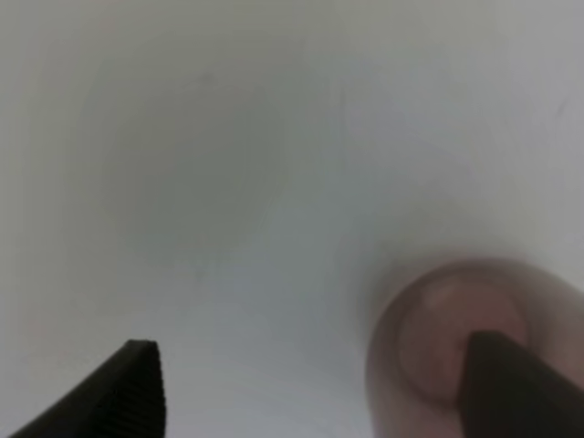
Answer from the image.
**Question:** Check whether the distance from the camera to the cup near 429,338 is below 0.094 m. Return a boolean.
**Answer:** false

**Question:** Compute the depth of the spot at pixel 89,192 in camera coordinates. [metres] Roughly is fine. Tell me briefly.
**Answer:** Around 0.15 m.

**Question:** Estimate depth: the spot at pixel 450,315. [metres] Roughly is fine. Tell me briefly.
**Answer:** 0.15 m.

**Question:** How far away does the spot at pixel 323,353 sit from the point where this was shot, in metres? Roughly is fine. Tell me briefly.
**Answer:** Roughly 0.16 m.

**Question:** Is the gap between the camera and the spot at pixel 293,208 smaller than 0.2 m? Return a boolean.
**Answer:** true

**Question:** Please verify whether the lens is less than 0.3 m from the spot at pixel 538,282. Return a boolean.
**Answer:** true

**Question:** The spot at pixel 339,408 is how far from the camera, in metres? Roughly is fine. Tell me briefly.
**Answer:** About 0.17 m.

